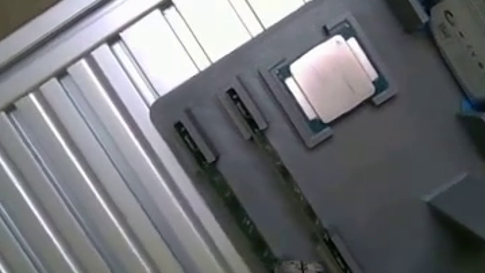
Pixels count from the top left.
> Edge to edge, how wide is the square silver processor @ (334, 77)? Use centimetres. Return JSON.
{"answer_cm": 4.9}
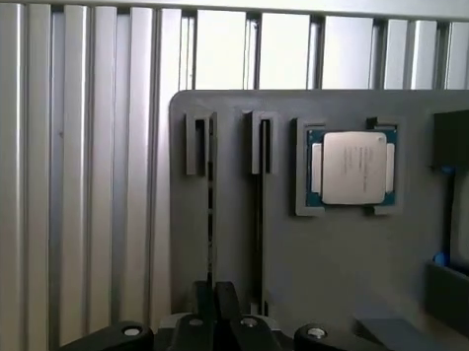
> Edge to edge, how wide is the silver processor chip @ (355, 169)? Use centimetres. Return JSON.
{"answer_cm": 4.0}
